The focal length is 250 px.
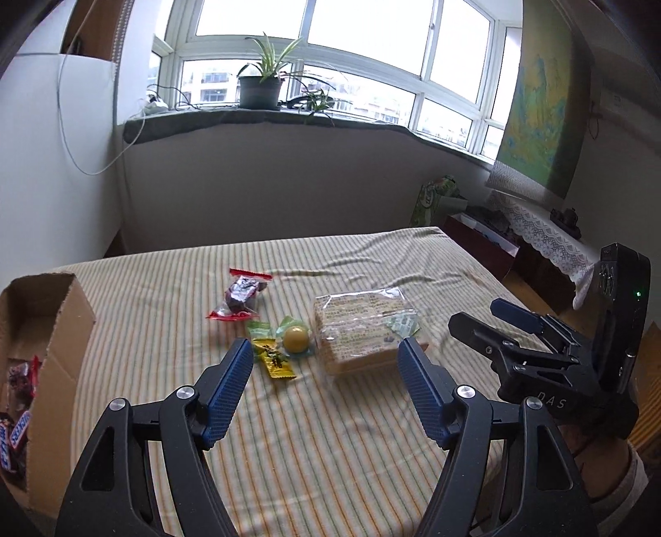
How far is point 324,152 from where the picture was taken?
71.1 cm

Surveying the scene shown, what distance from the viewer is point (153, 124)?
477 millimetres

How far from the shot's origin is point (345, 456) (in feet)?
0.525

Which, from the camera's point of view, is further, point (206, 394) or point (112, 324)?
point (112, 324)

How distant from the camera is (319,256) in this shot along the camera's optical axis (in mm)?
375

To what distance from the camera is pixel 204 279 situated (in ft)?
0.963

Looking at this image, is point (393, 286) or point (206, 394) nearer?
point (206, 394)

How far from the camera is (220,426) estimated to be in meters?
0.069

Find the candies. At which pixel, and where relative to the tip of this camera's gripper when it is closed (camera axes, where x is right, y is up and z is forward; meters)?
(288, 344), offset (-0.035, -0.031, 0.103)

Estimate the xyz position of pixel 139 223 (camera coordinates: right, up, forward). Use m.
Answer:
(-0.580, 0.160, 0.624)

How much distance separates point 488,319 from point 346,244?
257 mm

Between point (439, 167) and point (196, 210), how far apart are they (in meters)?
0.908

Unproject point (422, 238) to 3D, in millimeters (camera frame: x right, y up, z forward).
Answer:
(193, 74, 484)

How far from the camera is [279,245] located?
0.382 meters

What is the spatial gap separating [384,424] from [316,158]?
2.357 ft

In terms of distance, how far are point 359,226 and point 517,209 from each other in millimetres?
830

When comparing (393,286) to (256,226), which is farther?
(256,226)

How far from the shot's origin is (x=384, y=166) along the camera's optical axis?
816 mm

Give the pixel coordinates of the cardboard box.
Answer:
(50, 331)
